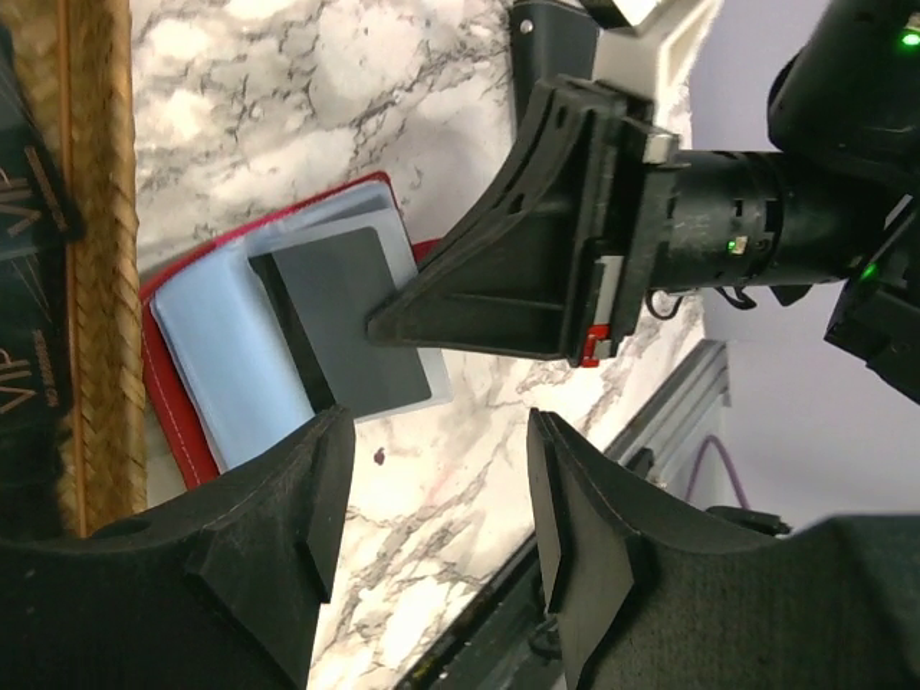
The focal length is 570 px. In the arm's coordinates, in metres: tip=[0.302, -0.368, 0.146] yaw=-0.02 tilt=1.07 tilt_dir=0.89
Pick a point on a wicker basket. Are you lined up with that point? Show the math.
Wicker basket: at (72, 42)
Going straight down, the gripper lands at: (250, 382)
Error right in the picture: about -0.048 m
Error up in the picture: about 0.113 m
Picture right, in the arm's axes = (cos(yaw), sin(yaw)) = (cos(-0.02), sin(-0.02)) = (1.000, -0.020)
Picture up, in the arm's axes = (-sin(yaw), cos(yaw)) = (0.020, 1.000)
Move = error right * picture right + error up * picture up = -0.048 * (1.000, -0.020) + 0.113 * (0.020, 1.000) = (-0.046, 0.114) m
Target = tip + move = (0.302, -0.368) + (-0.046, 0.114) = (0.256, -0.254) m
Distance to move = sqrt((-0.046)^2 + 0.114^2) = 0.123 m
Lined up (within 0.02 m)? 0.123 >= 0.02, so no
